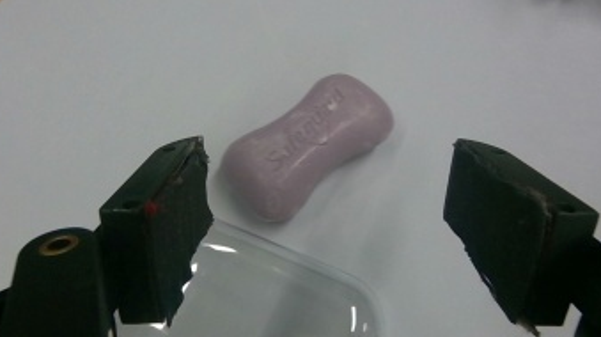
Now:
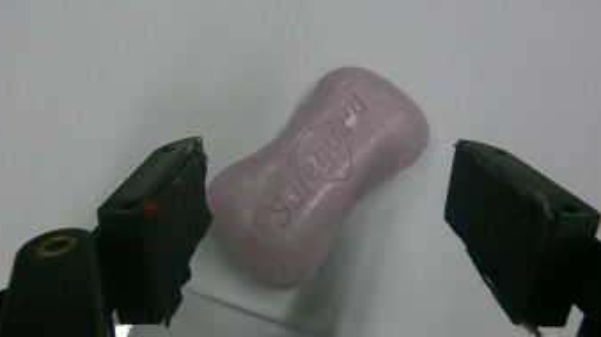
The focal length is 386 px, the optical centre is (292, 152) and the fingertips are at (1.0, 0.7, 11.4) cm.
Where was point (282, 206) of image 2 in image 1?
[277, 158]
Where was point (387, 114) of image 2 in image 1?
[359, 104]
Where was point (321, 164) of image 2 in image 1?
[307, 132]
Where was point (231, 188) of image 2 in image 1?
[242, 146]
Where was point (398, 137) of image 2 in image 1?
[366, 120]
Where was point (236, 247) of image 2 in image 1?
[239, 184]
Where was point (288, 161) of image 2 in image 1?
[284, 130]
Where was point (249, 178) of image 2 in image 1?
[255, 139]
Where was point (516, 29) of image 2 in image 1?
[479, 55]
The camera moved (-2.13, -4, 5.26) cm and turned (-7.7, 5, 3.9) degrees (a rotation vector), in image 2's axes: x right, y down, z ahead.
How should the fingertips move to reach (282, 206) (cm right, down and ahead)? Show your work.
Same point in image 1: (277, 158)
Lens distortion: small
With the camera's turn undone = (277, 158) rotated by (7.7, -5, -3.9) degrees = (241, 108)
Shift in y = 108 − 206 = -98 px
Pixels from centre = 108 − 152 = -44 px
Depth = (focal length × move down − pixels from centre × move ahead) / shift = (386 × (-4) − (-44) × 5.26) / (-98) = (-1544 − (-231.44)) / (-98) = -1312.56 / (-98) = 13.4 cm
Right of the camera = (x − centre x) × depth / focal length = (282 − 292) × 13.4 / 386 = -0.3 cm
Down from the camera = (y − centre y) × depth / focal length = (206 − 152) × 13.4 / 386 = 1.9 cm
Offset = (right, down, depth) − fingertips = (-0.3, 1.9, 13.4) − (1.0, 0.7, 11.4) = (-1.3, 1.2, 2.0) cm
Is that point where the fingertips would close? no
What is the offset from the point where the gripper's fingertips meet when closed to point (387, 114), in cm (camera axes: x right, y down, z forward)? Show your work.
Same point in image 1: (359, 104)
Lens distortion: small
With the camera's turn undone = (359, 104) rotated by (7.7, -5, -3.9) degrees = (321, 48)
Shift in x = 321 − 387 = -66 px
Pixels from centre = 321 − 292 = 29 px
Depth = (focal length × move right − pixels from centre × move ahead) / shift = (386 × (-2.13) − 29 × 5.26) / (-66) = (-822.18 − 152.54) / (-66) = -974.72 / (-66) = 14.8 cm
Right of the camera = (x − centre x) × depth / focal length = (387 − 292) × 14.8 / 386 = 3.6 cm
Down from the camera = (y − centre y) × depth / focal length = (114 − 152) × 14.8 / 386 = -1.5 cm
Offset = (right, down, depth) − fingertips = (3.6, -1.5, 14.8) − (1.0, 0.7, 11.4) = (2.6, -2.2, 3.4) cm
Is that point where the fingertips would close? no
